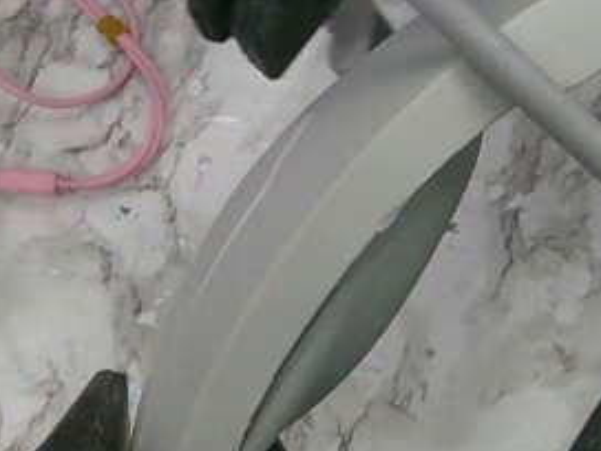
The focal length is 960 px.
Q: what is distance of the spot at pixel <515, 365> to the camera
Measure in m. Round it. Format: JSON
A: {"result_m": 0.41}
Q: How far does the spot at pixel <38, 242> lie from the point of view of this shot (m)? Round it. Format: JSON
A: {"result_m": 0.40}
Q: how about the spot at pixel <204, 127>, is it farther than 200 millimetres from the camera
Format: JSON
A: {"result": true}
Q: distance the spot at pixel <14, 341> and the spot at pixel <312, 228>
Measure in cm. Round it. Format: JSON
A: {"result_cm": 32}
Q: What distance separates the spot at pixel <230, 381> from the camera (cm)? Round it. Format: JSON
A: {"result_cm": 9}
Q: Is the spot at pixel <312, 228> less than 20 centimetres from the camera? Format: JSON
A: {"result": true}
